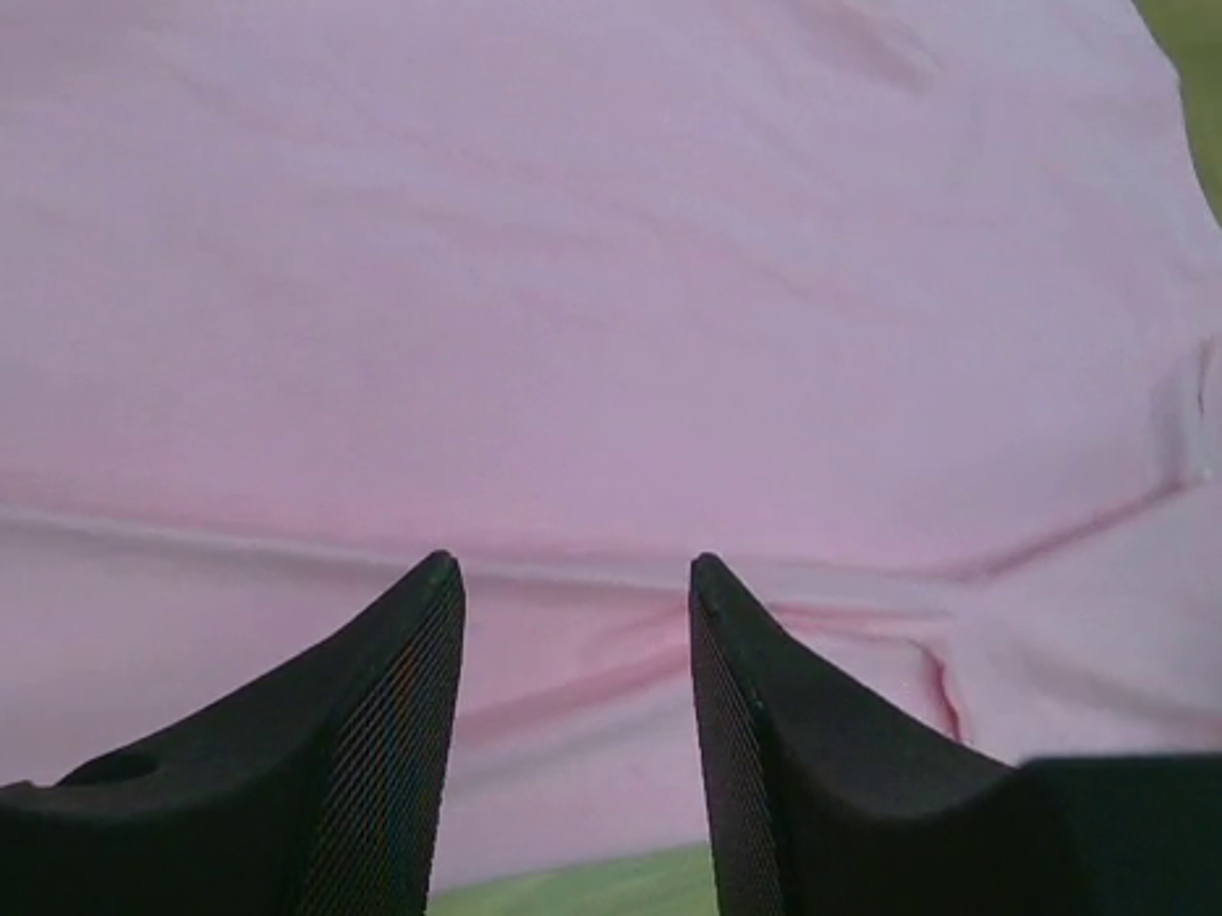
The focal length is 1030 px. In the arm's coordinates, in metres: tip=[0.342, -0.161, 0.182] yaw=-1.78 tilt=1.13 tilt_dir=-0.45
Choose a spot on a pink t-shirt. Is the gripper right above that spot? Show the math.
Pink t-shirt: pixel (278, 213)
Where the gripper would land: (335, 611)
Gap right in the image ≈ -0.022 m
Gap up in the image ≈ 0.115 m
Image right, in the arm's axes = (cos(yaw), sin(yaw)) = (cos(-1.78), sin(-1.78)) = (-0.208, -0.978)
Image up, in the arm's axes = (-sin(yaw), cos(yaw)) = (0.978, -0.208)
Move = gap right × image right + gap up × image up = -0.022 × (-0.208, -0.978) + 0.115 × (0.978, -0.208) = (0.117, -0.002) m
New position = tip + move = (0.342, -0.161) + (0.117, -0.002) = (0.459, -0.163) m
Distance to move = √(0.117² + (-0.002)²) = 0.117 m
Lined up (within 0.02 m)? 0.117 ≥ 0.02, so no
